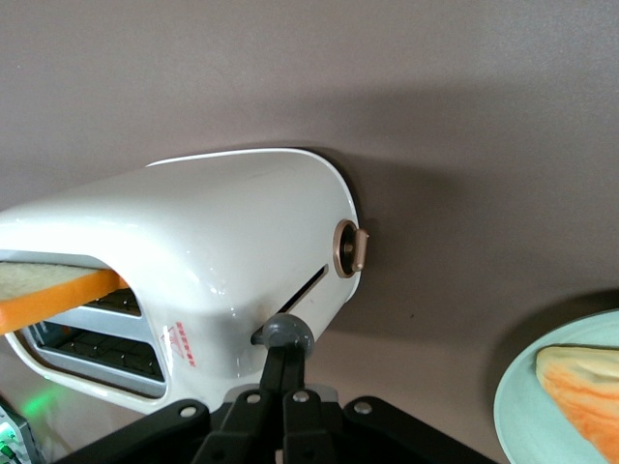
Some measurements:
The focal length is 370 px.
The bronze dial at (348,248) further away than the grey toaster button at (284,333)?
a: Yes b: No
a
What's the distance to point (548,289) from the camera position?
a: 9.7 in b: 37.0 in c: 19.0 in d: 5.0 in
a
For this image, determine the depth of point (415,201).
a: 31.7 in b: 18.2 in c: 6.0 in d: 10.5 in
d
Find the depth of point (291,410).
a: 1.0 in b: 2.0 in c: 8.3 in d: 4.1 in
d
